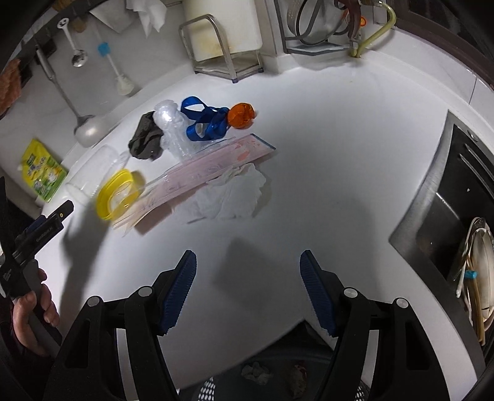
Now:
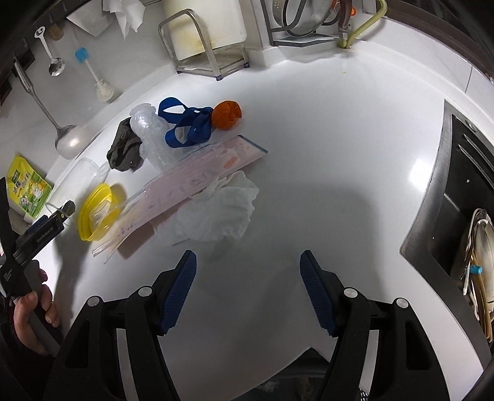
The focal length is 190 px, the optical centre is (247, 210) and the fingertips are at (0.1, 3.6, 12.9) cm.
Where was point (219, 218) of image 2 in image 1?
[231, 200]
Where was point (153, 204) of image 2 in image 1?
[174, 186]
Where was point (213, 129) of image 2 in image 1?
[228, 127]
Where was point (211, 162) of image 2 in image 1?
[226, 155]
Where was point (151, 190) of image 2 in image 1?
[171, 176]
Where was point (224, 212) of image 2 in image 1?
[235, 196]
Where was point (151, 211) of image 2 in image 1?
[170, 193]
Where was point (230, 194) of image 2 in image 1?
[241, 181]
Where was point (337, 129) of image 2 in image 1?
[339, 133]
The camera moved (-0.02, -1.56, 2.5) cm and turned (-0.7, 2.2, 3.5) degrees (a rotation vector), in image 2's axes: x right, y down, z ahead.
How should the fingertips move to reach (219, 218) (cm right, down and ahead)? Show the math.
Same point in image 1: (231, 200)
Lens distortion: small
Corrected for the turn = (231, 200) rotated by (0.7, -2.2, -3.5) degrees = (223, 199)
Shift in y = 199 − 218 = -19 px
Pixels from centre = 199 − 210 = -11 px
Depth = (focal length × move down − pixels from centre × move ahead) ÷ shift = (190 × (-1.56) − (-11) × 2.5) ÷ (-19) = (-296.4 − (-27.5)) ÷ (-19) = -268.9 ÷ (-19) = 14.2 cm
Right of the camera = (x − centre x) × depth ÷ focal length = (219 − 247) × 14.2 ÷ 190 = -2.1 cm
Down from the camera = (y − centre y) × depth ÷ focal length = (218 − 210) × 14.2 ÷ 190 = 0.6 cm
Offset = (right, down, depth) − fingertips = (-2.1, 0.6, 14.2) − (0.1, 3.6, 12.9) = (-2.2, -3.0, 1.3) cm
Between the fingers? no
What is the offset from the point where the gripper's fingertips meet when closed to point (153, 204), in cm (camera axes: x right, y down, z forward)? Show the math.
Same point in image 1: (174, 186)
Lens distortion: small
Corrected for the turn = (174, 186) rotated by (0.7, -2.2, -3.5) degrees = (164, 188)
Shift in y = 188 − 204 = -16 px
Pixels from centre = 188 − 210 = -22 px
Depth = (focal length × move down − pixels from centre × move ahead) ÷ shift = (190 × (-1.56) − (-22) × 2.5) ÷ (-16) = (-296.4 − (-55)) ÷ (-16) = -241.4 ÷ (-16) = 15.1 cm
Right of the camera ≈ -8.2 cm
Down from the camera ≈ -0.5 cm
Offset = (right, down, depth) − fingertips = (-8.2, -0.5, 15.1) − (0.1, 3.6, 12.9) = (-8.3, -4.1, 2.2) cm
Between the fingers? no
